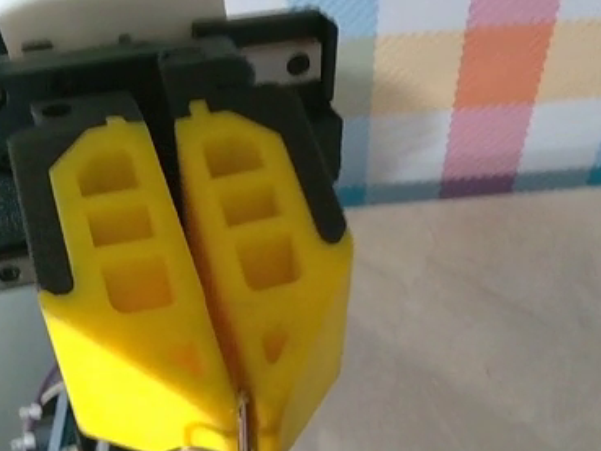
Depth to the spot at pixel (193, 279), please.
about 0.102 m

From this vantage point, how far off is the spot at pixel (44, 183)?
about 0.110 m

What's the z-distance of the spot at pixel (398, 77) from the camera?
about 0.676 m

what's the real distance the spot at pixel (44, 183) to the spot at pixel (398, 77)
about 0.600 m

